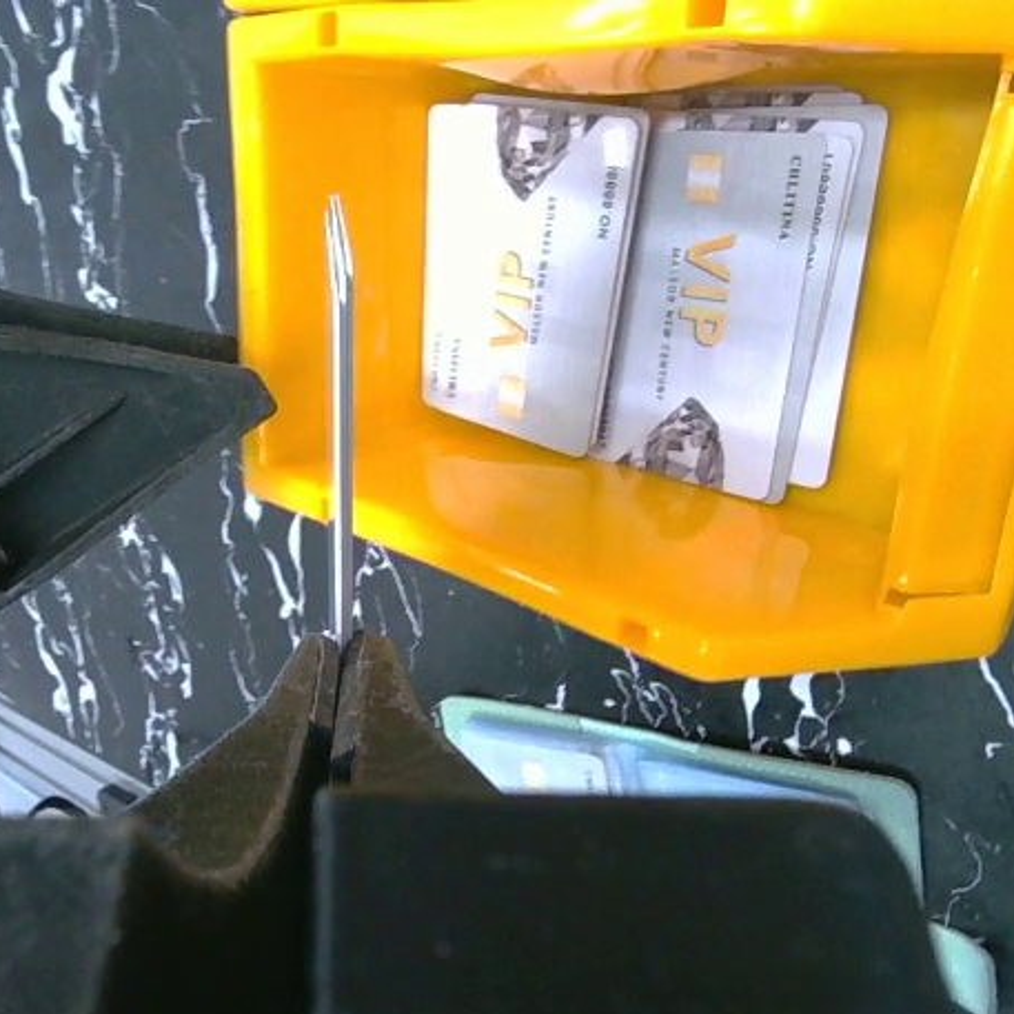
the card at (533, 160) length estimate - 86 millimetres
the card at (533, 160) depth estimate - 245 millimetres
